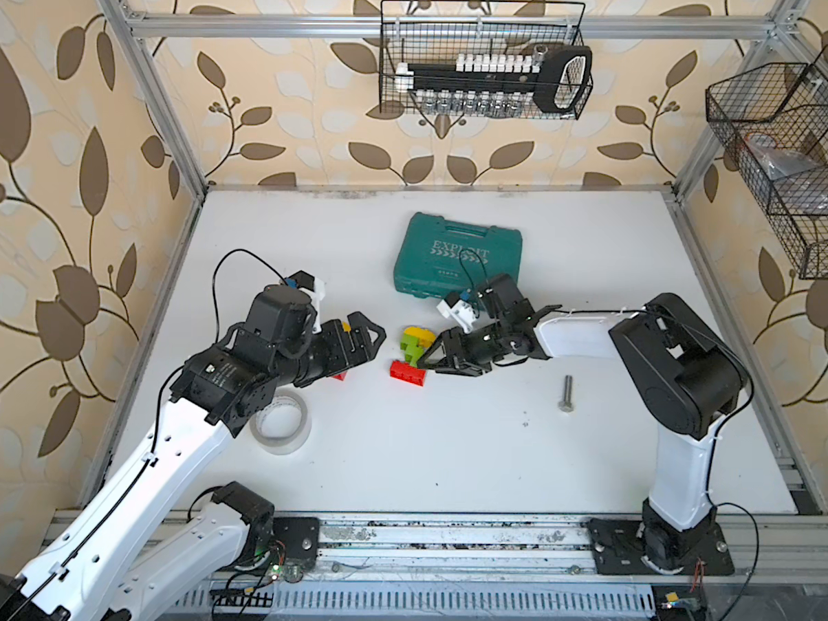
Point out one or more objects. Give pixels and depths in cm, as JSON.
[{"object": "clear plastic bag", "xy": [801, 181], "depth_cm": 71.0}, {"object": "black socket set rail", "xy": [557, 78], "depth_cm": 85.0}, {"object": "steel hex bolt", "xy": [566, 404], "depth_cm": 88.1}, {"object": "aluminium base rail", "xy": [356, 549], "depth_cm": 76.6}]
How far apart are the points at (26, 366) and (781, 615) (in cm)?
112.1
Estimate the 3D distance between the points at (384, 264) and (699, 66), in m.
0.751
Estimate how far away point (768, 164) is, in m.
0.739
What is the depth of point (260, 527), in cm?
66.1
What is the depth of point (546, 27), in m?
0.915
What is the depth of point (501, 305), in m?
0.805
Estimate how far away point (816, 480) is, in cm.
85.9
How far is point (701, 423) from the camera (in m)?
0.514
